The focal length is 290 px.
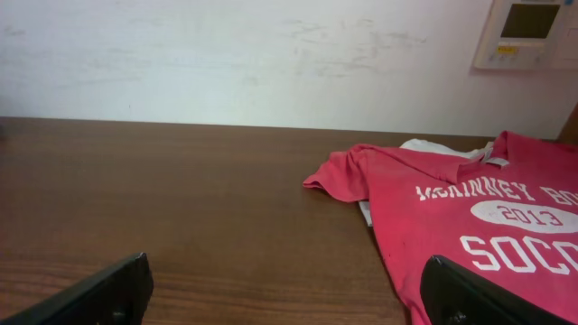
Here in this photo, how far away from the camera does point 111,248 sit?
0.32 metres

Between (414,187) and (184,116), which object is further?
(184,116)

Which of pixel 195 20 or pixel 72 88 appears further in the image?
pixel 72 88

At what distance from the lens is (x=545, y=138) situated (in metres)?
0.62

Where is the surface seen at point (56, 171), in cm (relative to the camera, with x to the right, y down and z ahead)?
(-35.7, 1.6, 45.0)

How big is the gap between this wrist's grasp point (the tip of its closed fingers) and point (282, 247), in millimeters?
242

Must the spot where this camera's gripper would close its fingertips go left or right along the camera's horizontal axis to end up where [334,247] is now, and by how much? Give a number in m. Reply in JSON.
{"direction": "right", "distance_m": 0.055}

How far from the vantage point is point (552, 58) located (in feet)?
1.76

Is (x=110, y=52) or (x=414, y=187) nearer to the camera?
(x=414, y=187)

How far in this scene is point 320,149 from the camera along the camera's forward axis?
542 mm

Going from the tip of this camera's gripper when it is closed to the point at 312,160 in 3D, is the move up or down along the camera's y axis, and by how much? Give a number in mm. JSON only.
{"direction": "up", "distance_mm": 37}

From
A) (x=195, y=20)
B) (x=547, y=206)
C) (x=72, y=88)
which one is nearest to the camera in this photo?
(x=547, y=206)

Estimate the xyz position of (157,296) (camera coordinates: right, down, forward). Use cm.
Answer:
(-12.0, 12.6, 27.1)

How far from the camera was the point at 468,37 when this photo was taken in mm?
530

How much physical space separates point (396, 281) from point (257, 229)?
0.16 m

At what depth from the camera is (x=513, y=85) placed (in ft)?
1.86

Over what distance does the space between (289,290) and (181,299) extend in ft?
0.33

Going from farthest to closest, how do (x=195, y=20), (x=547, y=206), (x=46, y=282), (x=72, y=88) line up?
(x=72, y=88)
(x=195, y=20)
(x=547, y=206)
(x=46, y=282)

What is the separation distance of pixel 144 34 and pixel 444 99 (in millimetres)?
596

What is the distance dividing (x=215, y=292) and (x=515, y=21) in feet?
2.08

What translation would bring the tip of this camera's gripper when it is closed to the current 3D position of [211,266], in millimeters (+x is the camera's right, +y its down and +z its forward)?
(-77, 75, 208)

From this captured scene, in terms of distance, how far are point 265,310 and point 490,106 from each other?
23.49 inches

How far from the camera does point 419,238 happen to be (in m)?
0.33

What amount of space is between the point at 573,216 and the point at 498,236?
13.3cm

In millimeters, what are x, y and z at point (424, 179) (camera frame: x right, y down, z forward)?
(205, 26, 432)

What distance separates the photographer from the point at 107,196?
0.40 metres

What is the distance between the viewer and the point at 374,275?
0.30 m
